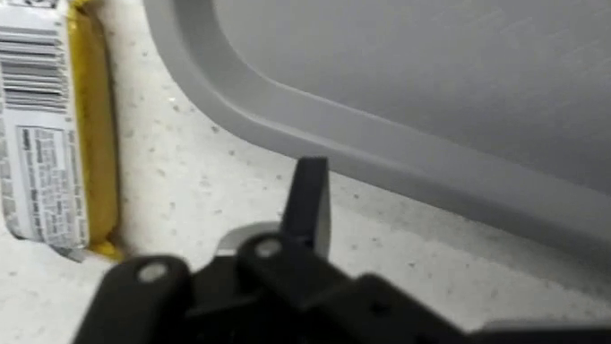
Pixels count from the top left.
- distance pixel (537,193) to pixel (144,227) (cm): 17
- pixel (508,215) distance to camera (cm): 23
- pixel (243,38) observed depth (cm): 25
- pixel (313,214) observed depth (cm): 13
